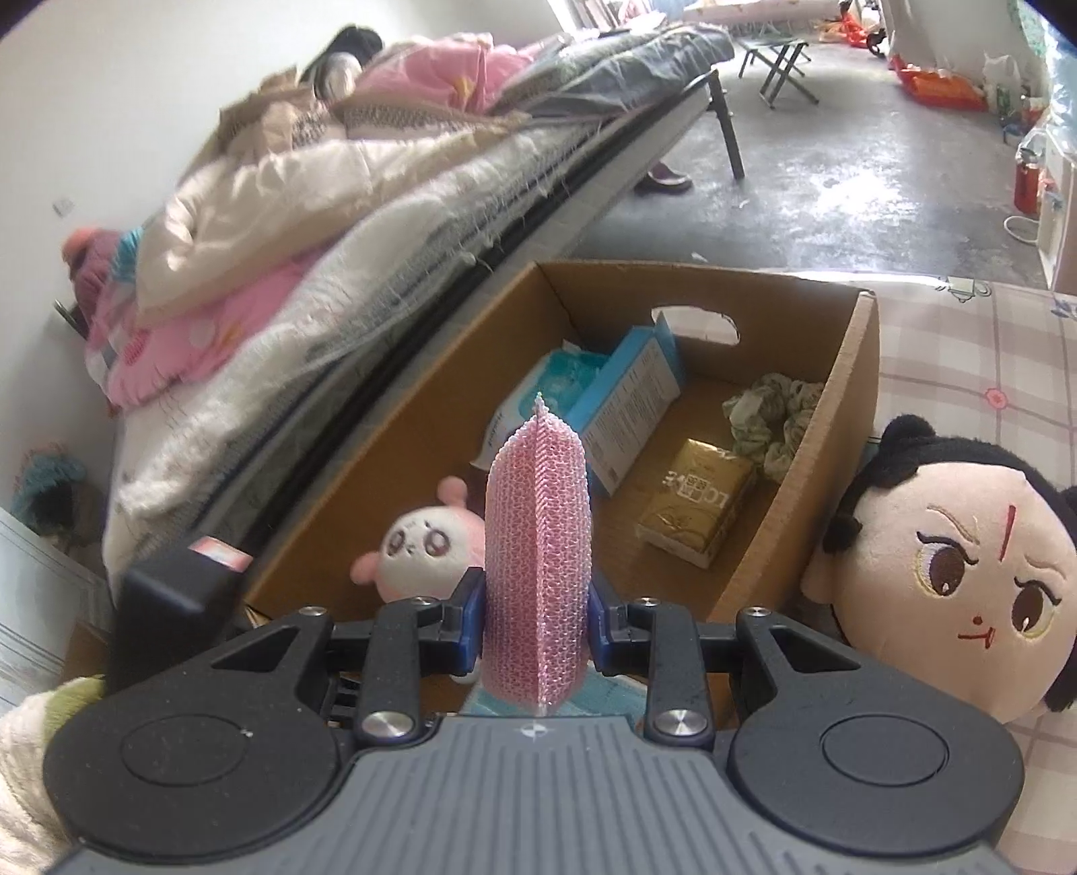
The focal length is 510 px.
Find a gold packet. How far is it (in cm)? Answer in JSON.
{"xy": [697, 507], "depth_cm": 29.7}
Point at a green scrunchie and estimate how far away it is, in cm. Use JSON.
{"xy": [773, 414], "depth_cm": 29.8}
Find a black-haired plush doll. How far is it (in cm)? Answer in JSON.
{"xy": [943, 573], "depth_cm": 14.4}
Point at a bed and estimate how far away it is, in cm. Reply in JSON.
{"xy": [336, 235], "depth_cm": 61.7}
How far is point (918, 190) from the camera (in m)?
0.943
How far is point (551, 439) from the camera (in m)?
0.123
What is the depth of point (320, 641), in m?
0.078
